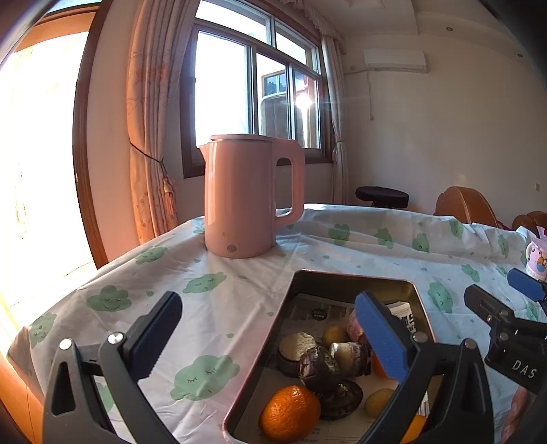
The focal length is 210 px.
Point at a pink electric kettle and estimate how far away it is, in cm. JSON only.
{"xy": [242, 221], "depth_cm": 35.6}
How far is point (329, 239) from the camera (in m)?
0.401
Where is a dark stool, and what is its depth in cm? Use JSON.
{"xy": [382, 198], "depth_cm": 181.2}
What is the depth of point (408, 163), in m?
1.937
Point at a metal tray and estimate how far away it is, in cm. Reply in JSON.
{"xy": [329, 286], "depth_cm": 23.9}
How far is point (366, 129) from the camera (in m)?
2.113
